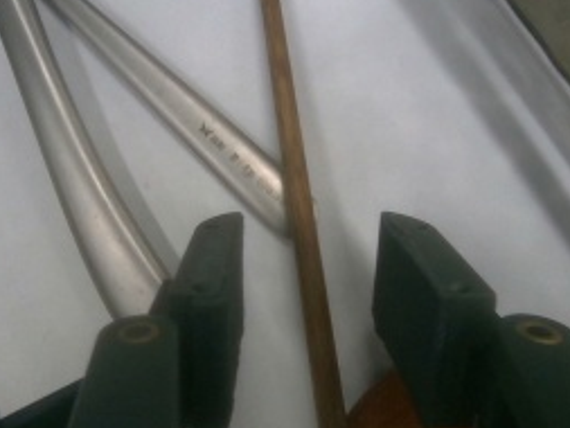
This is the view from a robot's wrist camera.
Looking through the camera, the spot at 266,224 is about 125mm away.
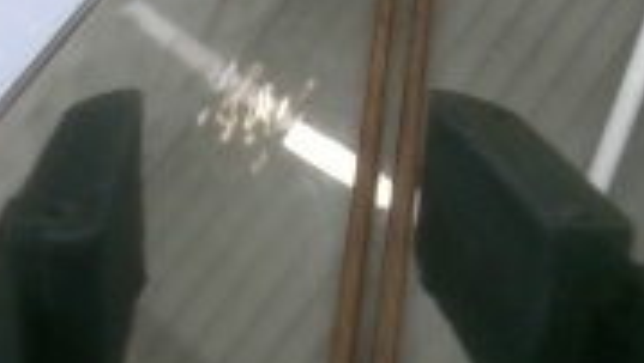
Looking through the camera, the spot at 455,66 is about 247mm away.
